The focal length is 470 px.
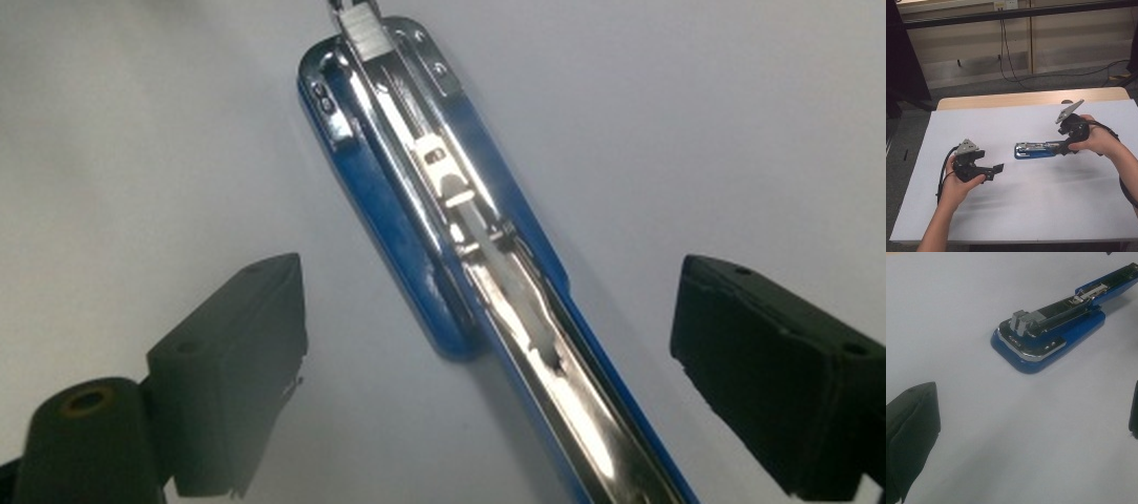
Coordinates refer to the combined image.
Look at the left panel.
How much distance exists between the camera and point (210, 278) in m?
0.166

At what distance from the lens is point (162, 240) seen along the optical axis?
171 millimetres

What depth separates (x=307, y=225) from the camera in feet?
0.565

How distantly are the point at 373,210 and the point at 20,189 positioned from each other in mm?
139

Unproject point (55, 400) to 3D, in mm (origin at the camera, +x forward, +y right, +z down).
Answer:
(61, -50, 19)

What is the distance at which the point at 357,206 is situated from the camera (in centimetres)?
16.5

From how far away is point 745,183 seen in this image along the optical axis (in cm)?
17.5

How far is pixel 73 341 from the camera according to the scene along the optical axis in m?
0.159

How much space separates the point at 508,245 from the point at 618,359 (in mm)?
57

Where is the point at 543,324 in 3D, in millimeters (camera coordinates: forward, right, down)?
(126, 27, 19)

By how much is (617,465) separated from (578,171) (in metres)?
0.105

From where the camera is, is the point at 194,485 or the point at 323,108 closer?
the point at 194,485

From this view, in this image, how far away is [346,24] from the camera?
16.1 cm

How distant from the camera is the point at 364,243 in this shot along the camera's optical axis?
0.169 meters

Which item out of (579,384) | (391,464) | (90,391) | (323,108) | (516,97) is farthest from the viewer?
(516,97)

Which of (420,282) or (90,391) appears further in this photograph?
(420,282)

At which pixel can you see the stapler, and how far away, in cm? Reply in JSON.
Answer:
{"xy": [420, 161], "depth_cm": 14.6}

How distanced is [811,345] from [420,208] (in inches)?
4.15
